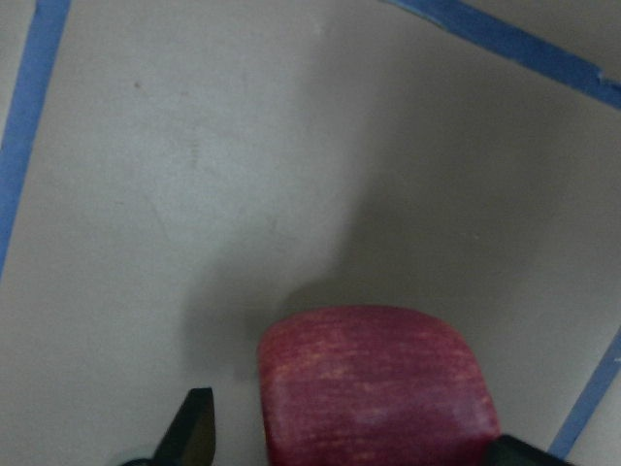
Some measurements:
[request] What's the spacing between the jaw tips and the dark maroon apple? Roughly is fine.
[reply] 4 centimetres
